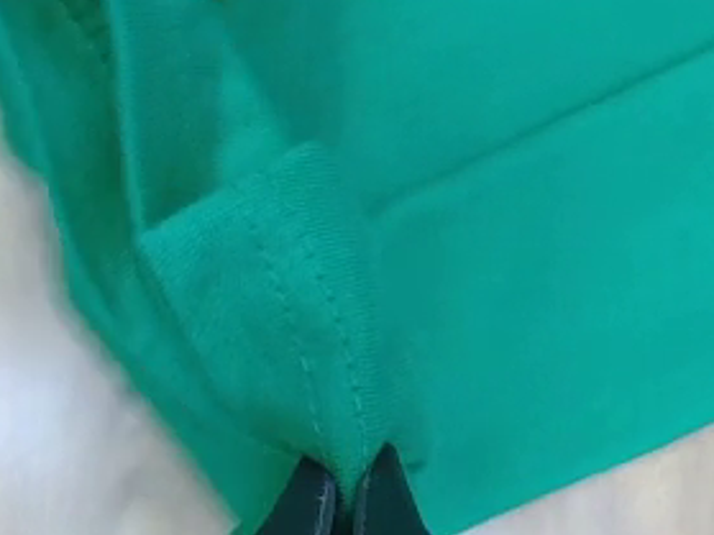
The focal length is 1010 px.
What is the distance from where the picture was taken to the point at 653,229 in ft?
0.842

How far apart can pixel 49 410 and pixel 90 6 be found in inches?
3.88

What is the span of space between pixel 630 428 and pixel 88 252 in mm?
143

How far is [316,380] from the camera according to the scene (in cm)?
14.3

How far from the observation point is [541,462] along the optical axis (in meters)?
0.256

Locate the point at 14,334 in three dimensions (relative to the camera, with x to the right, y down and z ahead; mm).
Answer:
(-85, 17, 252)

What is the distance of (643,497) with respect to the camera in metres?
0.261

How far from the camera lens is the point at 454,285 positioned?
0.254m

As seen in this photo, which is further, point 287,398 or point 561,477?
point 561,477

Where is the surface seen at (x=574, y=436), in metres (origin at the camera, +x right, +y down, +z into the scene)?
(0.056, 0.044, 0.256)

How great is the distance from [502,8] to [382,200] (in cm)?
5.6

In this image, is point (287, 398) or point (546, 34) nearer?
point (287, 398)

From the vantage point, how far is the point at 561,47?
0.255 m

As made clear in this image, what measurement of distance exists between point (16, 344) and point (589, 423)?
14.7 cm

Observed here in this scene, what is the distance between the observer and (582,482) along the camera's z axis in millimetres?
260

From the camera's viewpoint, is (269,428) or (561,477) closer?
(269,428)

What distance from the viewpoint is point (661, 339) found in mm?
257

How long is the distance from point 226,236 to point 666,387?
0.502 ft

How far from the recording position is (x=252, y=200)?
147 millimetres

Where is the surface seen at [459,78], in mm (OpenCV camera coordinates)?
(26, -47, 254)
